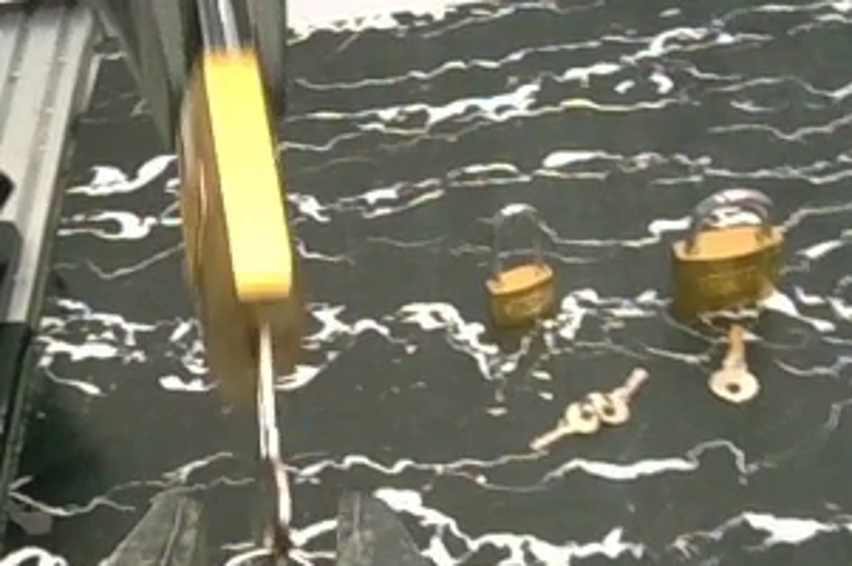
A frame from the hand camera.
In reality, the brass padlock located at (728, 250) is 5.0 centimeters wide.
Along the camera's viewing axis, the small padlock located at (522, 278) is 57.6 centimeters out.
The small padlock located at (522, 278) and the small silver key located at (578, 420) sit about 7.3 centimeters from each other.
